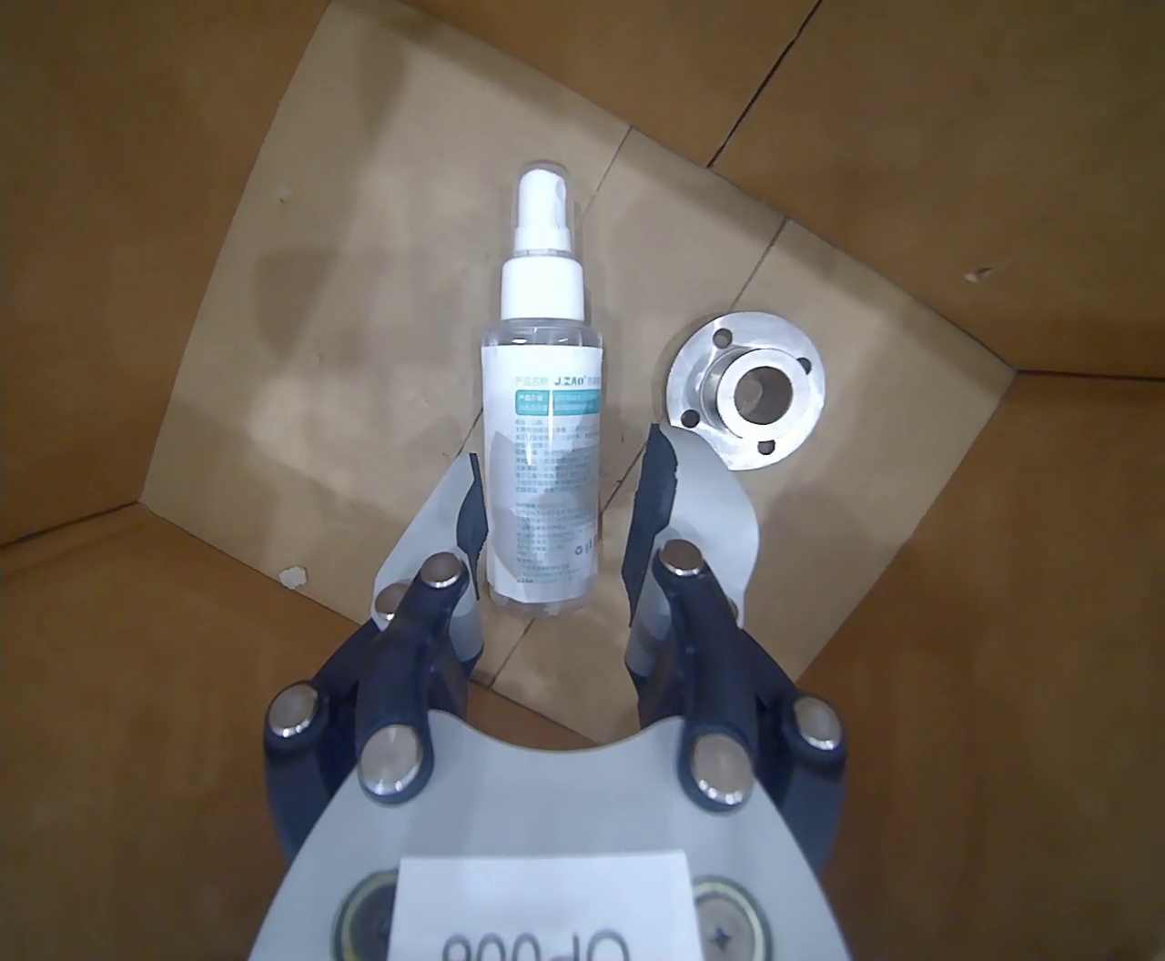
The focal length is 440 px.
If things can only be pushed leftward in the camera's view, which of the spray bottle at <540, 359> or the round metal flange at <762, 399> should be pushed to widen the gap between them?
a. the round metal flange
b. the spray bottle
b. the spray bottle
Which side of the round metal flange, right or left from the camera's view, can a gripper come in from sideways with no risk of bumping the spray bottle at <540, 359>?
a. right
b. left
a. right
